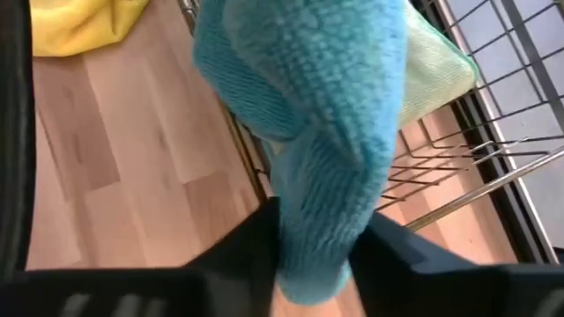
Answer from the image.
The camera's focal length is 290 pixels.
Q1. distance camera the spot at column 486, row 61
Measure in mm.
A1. 296

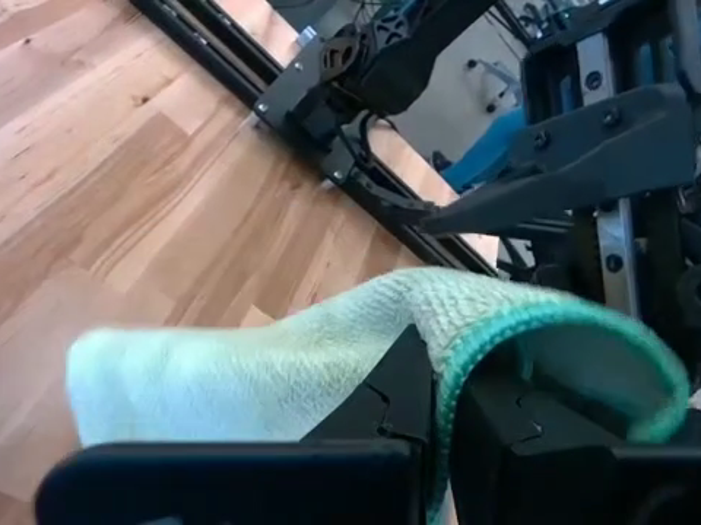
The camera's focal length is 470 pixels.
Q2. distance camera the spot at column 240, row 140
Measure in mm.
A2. 508

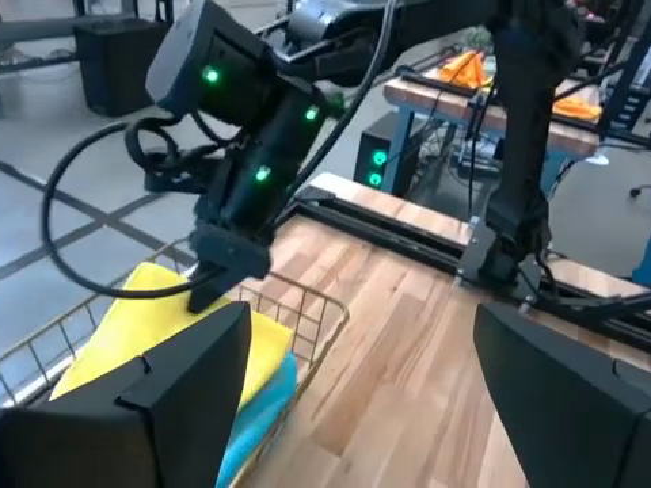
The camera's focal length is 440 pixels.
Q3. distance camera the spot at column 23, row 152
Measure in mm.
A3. 2651

